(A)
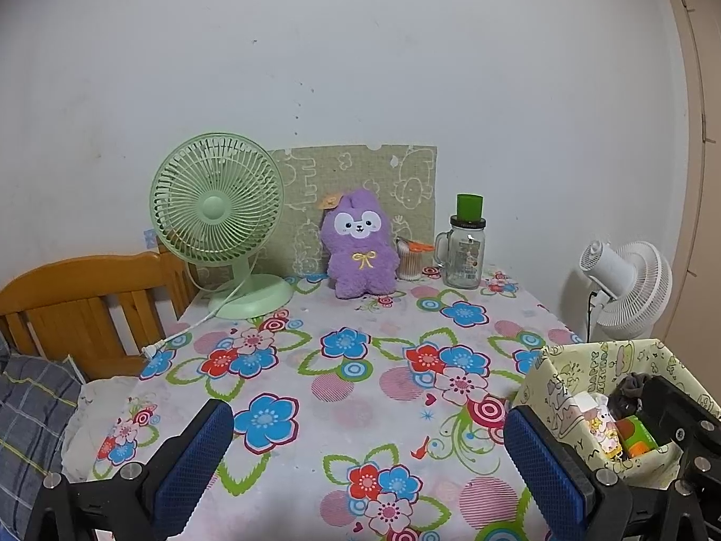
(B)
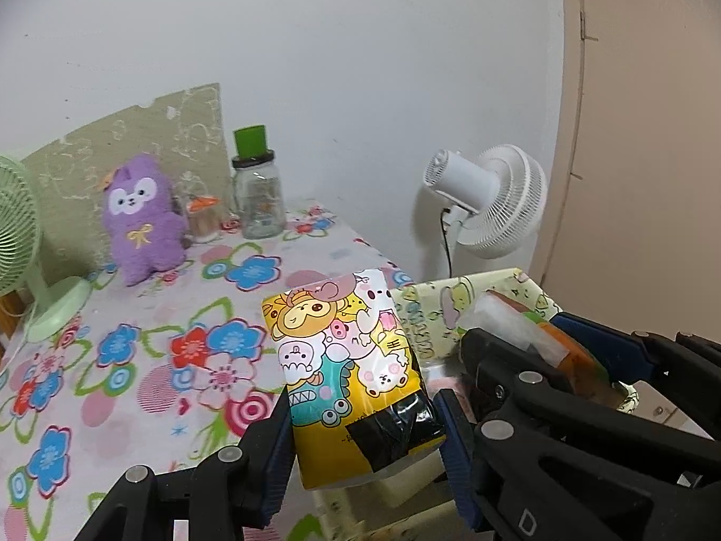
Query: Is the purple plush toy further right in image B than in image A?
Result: No
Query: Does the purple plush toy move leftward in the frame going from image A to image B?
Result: Yes
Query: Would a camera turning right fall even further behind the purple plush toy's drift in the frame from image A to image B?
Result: Yes
